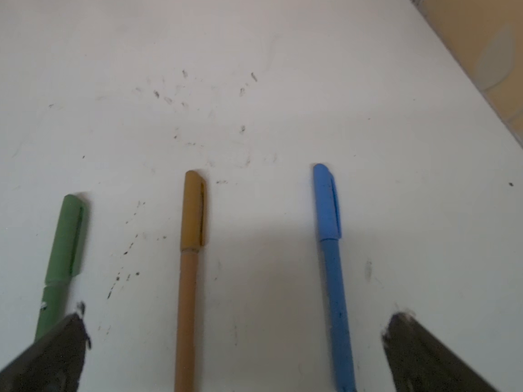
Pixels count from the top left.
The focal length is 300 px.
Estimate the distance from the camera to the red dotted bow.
There isn't a red dotted bow in this view.
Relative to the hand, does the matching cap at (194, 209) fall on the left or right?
Left, as far as I can tell.
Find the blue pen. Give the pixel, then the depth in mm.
(333, 275), 194 mm
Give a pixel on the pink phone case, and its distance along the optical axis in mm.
I can't tell, because I don't see any pink phone case.
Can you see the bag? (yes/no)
No
